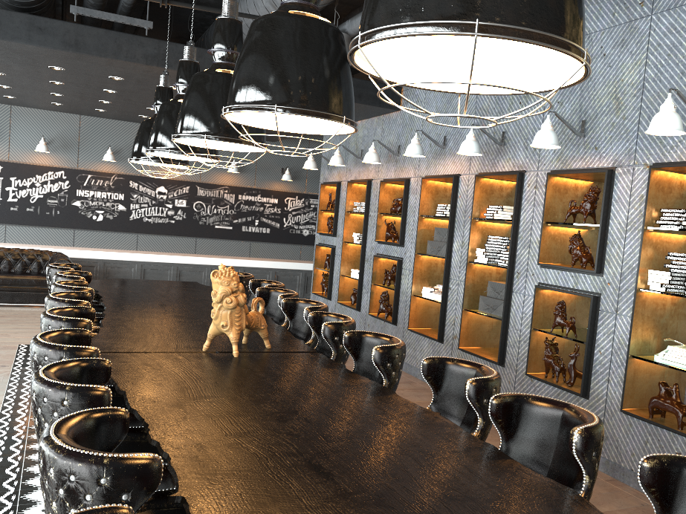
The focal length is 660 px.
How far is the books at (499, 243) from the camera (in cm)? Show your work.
Edge pixels: (485, 242), (509, 241)
Actual size: about 23.9 cm
Apparent size = sqrt((509 - 485)^2 + (242 - 241)^2) = 24 px
Depth = focal length * actual size / apparent size = 660 * 23.9 / 24 = 657.2 cm
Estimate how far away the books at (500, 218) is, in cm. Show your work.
Edge pixels: (485, 218), (512, 218)
Actual size: about 27.5 cm
Apparent size = 512 - 485 = 27 px
Depth = focal length * actual size / apparent size = 660 * 27.5 / 27 = 672.2 cm
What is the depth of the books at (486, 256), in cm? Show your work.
Edge pixels: (476, 257), (499, 257)
Actual size: about 22.4 cm
Apparent size = 499 - 476 = 23 px
Depth = focal length * actual size / apparent size = 660 * 22.4 / 23 = 642.8 cm
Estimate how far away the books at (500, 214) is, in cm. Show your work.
Edge pixels: (484, 214), (512, 214)
Actual size: about 28.6 cm
Apparent size = 512 - 484 = 28 px
Depth = focal length * actual size / apparent size = 660 * 28.6 / 28 = 674.1 cm
